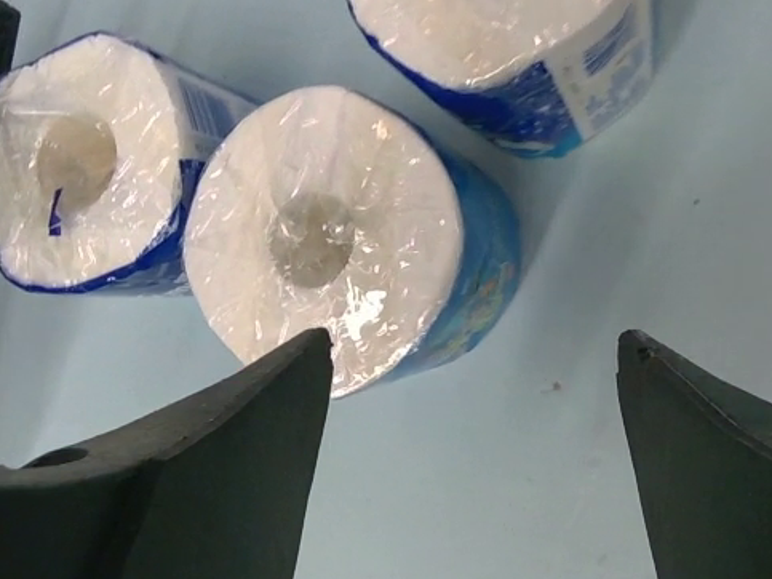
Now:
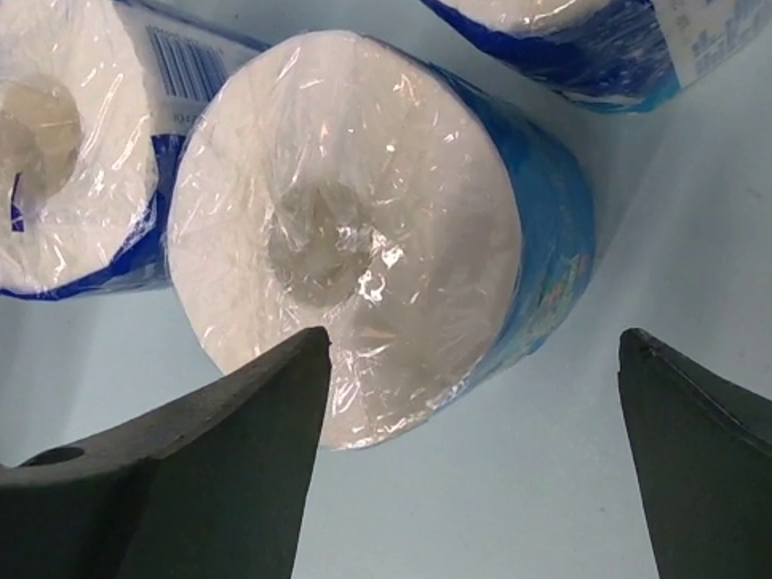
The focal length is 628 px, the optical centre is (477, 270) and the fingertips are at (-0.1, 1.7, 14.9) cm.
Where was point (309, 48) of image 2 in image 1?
[309, 98]
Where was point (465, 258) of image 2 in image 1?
[423, 246]
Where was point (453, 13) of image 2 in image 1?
[418, 76]
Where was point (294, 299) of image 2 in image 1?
[292, 281]
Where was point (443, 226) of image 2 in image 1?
[407, 224]
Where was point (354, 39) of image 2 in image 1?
[343, 92]
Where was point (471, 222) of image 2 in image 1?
[427, 221]
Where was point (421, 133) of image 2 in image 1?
[391, 158]
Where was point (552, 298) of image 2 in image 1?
[486, 291]
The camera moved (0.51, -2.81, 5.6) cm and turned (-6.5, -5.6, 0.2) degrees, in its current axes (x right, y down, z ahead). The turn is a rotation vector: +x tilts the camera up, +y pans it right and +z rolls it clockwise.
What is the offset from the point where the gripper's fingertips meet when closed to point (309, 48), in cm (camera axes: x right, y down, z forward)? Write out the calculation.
Match in image 1: (309, 98)
Lens distortion: small
Without the rotation = (309, 98) rotated by (6.5, 5.6, -0.2) degrees = (368, 24)
Parallax in x = 368 - 309 = 59 px
Pixels from centre = 368 - 477 = -109 px
Depth = (focal length * move right - pixels from centre * move ahead) / parallax = (628 * 0.51 - (-109) * 5.6) / 59 = (320.28 - (-610.4)) / 59 = 930.68 / 59 = 15.8 cm
Right of the camera = (x - centre x) * depth / focal length = (309 - 477) * 15.8 / 628 = -4.2 cm
Down from the camera = (y - centre y) * depth / focal length = (48 - 270) * 15.8 / 628 = -5.6 cm
Offset = (right, down, depth) - fingertips = (-4.2, -5.6, 15.8) - (-0.1, 1.7, 14.9) = (-4.1, -7.3, 0.9) cm
Between the fingers? no
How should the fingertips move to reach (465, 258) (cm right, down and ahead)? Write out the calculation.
Match in image 1: (423, 246)
Lens distortion: small
Without the rotation = (423, 246) rotated by (6.5, 5.6, -0.2) degrees = (484, 174)
Parallax in y = 174 - 258 = -84 px
Pixels from centre = 174 - 270 = -96 px
Depth = (focal length * move down - pixels from centre * move ahead) / parallax = (628 * (-2.81) - (-96) * 5.6) / (-84) = (-1764.68 - (-537.6)) / (-84) = -1227.08 / (-84) = 14.6 cm
Right of the camera = (x - centre x) * depth / focal length = (465 - 477) * 14.6 / 628 = -0.3 cm
Down from the camera = (y - centre y) * depth / focal length = (258 - 270) * 14.6 / 628 = -0.3 cm
Offset = (right, down, depth) - fingertips = (-0.3, -0.3, 14.6) - (-0.1, 1.7, 14.9) = (-0.2, -2.0, -0.3) cm
Between the fingers? maybe
